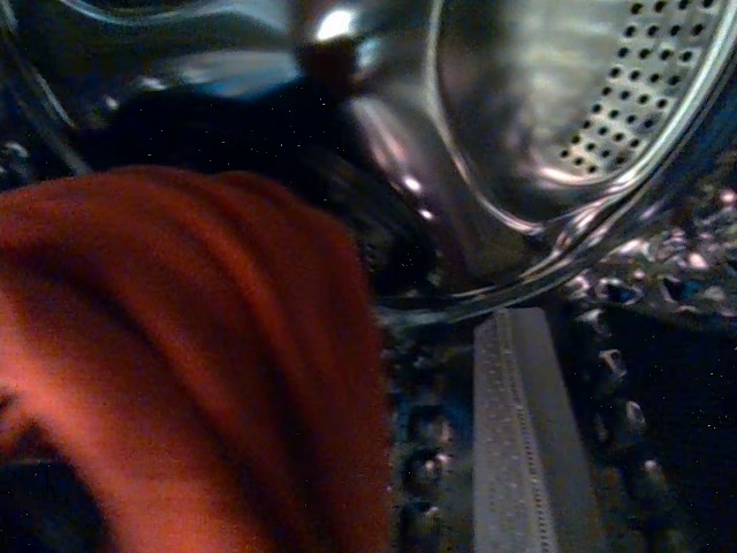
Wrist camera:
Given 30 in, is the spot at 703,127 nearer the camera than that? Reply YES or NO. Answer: YES
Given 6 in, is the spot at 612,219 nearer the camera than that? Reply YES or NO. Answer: NO
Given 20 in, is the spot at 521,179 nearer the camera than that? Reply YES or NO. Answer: YES
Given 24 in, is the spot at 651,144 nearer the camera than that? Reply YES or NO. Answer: YES
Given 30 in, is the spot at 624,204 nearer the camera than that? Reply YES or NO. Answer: YES
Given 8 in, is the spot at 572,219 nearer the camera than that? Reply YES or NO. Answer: NO
